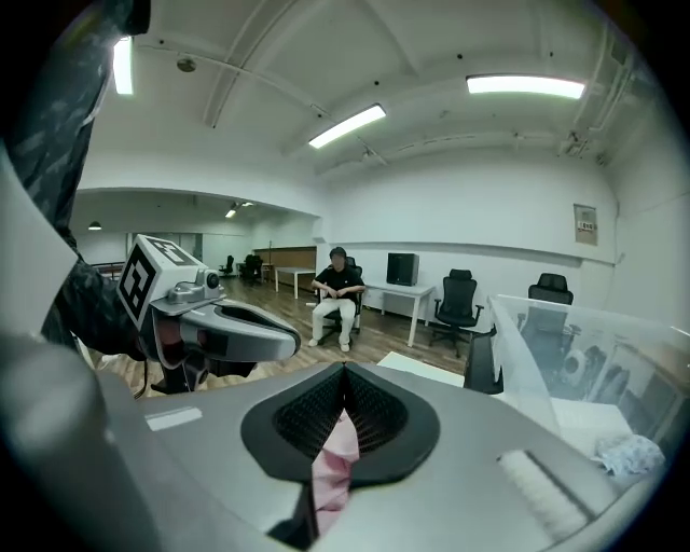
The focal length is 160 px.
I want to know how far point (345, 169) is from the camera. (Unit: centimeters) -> That's 311.6 cm.
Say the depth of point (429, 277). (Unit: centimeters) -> It's roughly 259.0 cm from the lens.
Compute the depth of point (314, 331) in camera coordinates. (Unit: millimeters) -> Somewhere near 1951 mm.
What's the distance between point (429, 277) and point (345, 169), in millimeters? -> approx 2794 mm
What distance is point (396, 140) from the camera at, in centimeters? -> Its depth is about 215.7 cm.
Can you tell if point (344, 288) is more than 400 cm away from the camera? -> No.
